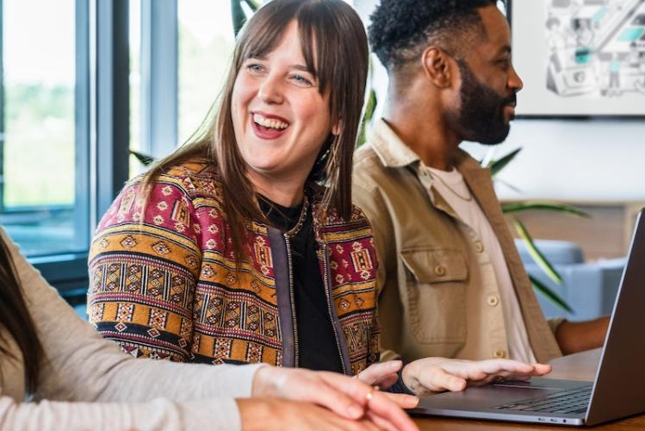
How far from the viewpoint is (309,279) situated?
213 cm

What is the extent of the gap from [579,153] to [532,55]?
0.57m

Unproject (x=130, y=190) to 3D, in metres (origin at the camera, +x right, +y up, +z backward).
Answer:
(-0.28, 0.04, -1.95)

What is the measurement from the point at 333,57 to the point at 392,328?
23.6 inches

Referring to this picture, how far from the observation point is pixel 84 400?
150cm

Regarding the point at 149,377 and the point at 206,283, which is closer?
the point at 149,377

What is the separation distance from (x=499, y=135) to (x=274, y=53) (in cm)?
101

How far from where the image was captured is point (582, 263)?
4.93 meters

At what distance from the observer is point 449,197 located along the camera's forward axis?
9.29 feet

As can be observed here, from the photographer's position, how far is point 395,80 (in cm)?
301

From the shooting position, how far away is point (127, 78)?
189 inches

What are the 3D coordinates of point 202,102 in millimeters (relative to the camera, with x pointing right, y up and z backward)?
(-506, 479, -5576)

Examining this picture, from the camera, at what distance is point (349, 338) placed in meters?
2.14

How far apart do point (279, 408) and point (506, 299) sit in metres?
1.62

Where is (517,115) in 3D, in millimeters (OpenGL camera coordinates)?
(1032, 525, -6914)

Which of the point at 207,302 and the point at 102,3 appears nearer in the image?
the point at 207,302

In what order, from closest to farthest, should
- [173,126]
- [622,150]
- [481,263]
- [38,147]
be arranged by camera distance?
1. [481,263]
2. [38,147]
3. [173,126]
4. [622,150]

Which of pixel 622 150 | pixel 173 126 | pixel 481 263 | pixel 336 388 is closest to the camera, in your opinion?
pixel 336 388

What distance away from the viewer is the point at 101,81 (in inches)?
187

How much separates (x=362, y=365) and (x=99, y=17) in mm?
2845

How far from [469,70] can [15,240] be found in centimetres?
197

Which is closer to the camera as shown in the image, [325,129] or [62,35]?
[325,129]

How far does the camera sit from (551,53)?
6.89 meters
